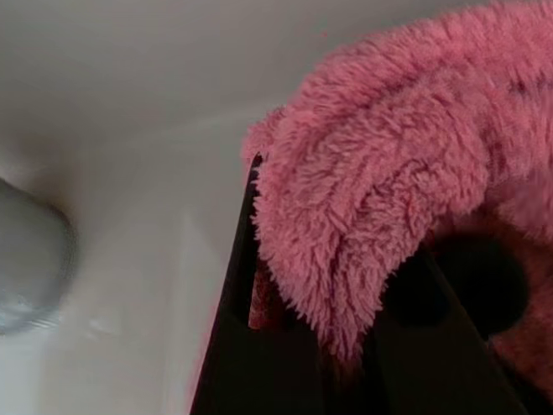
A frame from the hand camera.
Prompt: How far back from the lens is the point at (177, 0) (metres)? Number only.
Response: 0.141

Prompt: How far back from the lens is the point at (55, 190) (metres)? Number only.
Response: 0.192

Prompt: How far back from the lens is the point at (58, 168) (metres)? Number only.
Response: 0.195

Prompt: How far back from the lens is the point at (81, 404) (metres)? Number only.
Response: 0.163

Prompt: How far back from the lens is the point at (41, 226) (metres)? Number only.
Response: 0.178

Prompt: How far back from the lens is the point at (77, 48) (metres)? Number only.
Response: 0.155

